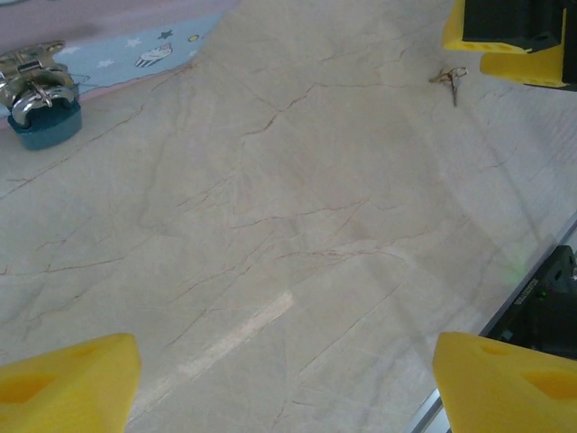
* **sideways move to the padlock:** 8 centimetres left
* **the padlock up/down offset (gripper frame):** 6 centimetres up
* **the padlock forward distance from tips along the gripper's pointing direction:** 6 centimetres
